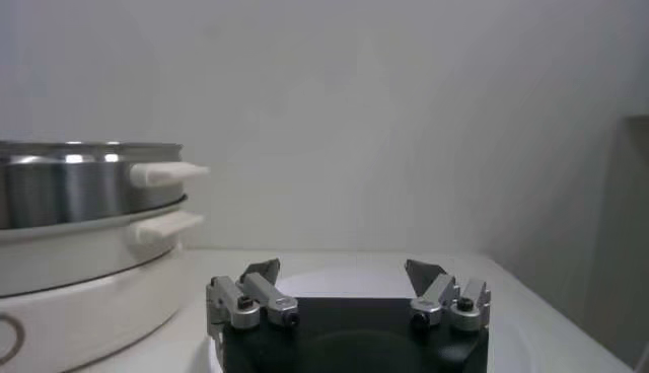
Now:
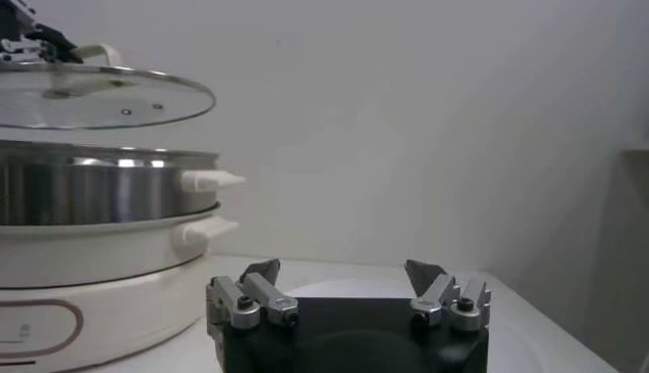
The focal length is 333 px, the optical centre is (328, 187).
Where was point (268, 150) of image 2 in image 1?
[247, 138]
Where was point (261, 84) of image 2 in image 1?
[235, 69]
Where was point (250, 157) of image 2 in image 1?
[229, 147]
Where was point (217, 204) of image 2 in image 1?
[184, 197]
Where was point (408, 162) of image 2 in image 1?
[393, 144]
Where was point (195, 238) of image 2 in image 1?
[149, 237]
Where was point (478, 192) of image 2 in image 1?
[469, 171]
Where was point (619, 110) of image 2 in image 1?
[618, 76]
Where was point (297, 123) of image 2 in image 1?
[275, 108]
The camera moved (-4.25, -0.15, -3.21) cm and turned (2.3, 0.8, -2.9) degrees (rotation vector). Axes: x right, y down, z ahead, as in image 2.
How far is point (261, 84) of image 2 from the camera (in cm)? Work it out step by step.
In image 1: (235, 69)
Lens distortion: small
Corrected for the turn = (235, 69) rotated by (-2.3, -0.8, 2.9) degrees = (237, 79)
Shift in x = 237 - 261 = -24 px
Pixels from centre = 237 - 328 = -91 px
Depth = (focal length * move right - pixels from centre * move ahead) / shift = (333 * (-4.25) - (-91) * (-3.21)) / (-24) = (-1415.25 - 292.11) / (-24) = -1707.36 / (-24) = 71.1 cm
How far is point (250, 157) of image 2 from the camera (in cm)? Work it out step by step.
In image 1: (229, 147)
Lens distortion: small
Corrected for the turn = (229, 147) rotated by (-2.3, -0.8, 2.9) degrees = (226, 155)
Shift in x = 226 - 250 = -24 px
Pixels from centre = 226 - 328 = -102 px
Depth = (focal length * move right - pixels from centre * move ahead) / shift = (333 * (-4.25) - (-102) * (-3.21)) / (-24) = (-1415.25 - 327.42) / (-24) = -1742.67 / (-24) = 72.6 cm
